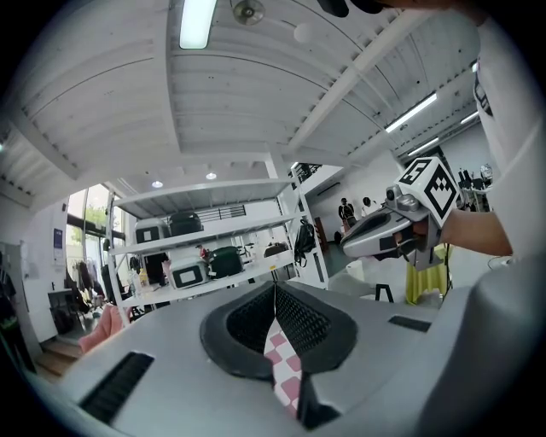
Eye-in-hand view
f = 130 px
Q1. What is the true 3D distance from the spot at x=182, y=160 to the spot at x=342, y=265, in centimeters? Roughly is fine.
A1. 344 cm

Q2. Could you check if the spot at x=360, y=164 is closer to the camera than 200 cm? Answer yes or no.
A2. No

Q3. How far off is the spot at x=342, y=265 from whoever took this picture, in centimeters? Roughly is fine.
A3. 246 cm

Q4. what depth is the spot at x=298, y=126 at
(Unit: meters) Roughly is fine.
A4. 1.95 m

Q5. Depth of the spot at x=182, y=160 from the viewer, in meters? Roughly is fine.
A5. 1.53 m

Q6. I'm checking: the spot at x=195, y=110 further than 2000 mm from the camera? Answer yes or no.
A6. No

